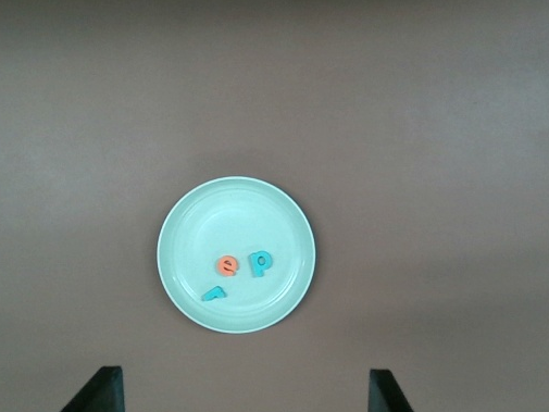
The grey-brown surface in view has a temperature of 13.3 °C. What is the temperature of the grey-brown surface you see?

13.3 °C

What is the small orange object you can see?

It is a letter e.

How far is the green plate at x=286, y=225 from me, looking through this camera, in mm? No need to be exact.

545 millimeters

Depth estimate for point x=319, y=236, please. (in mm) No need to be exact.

555 millimeters

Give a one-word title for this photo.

Alphabet

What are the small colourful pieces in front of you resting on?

on a mint-green plate

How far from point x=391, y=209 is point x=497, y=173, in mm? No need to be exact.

150 millimeters

